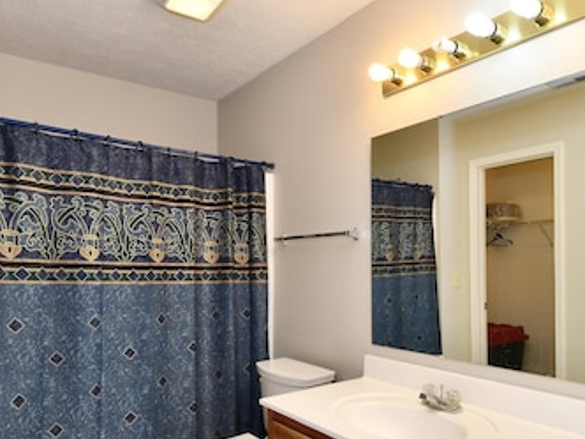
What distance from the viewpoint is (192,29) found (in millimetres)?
2364

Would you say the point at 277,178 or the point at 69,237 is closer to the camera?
the point at 69,237

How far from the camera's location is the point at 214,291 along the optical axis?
245 centimetres

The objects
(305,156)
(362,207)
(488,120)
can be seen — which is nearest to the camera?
(488,120)

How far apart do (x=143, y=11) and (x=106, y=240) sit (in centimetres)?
102

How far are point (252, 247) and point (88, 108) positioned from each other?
4.15ft

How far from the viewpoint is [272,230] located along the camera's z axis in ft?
8.69

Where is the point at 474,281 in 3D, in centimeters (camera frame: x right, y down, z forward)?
(64, 22, 156)

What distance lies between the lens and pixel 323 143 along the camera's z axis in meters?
2.30

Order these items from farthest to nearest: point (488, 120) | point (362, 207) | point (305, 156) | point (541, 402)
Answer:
point (305, 156), point (362, 207), point (488, 120), point (541, 402)

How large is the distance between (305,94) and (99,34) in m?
1.02

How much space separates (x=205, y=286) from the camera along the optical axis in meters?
2.41

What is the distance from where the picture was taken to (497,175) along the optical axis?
1.53 metres

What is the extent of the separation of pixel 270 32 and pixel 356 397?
1.73m

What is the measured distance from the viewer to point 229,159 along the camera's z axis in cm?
254

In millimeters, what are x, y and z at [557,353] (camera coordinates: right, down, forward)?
(792, 399, 1290)

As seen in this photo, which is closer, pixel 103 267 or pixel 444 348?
pixel 444 348

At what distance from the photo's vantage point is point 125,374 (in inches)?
84.6

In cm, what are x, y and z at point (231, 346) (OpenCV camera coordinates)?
(-32, 68, 245)

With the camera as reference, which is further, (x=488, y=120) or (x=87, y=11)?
(x=87, y=11)

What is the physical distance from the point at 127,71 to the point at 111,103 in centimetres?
23

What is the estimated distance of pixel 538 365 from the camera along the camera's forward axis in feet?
4.37

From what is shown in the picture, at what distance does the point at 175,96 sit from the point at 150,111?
0.20 meters
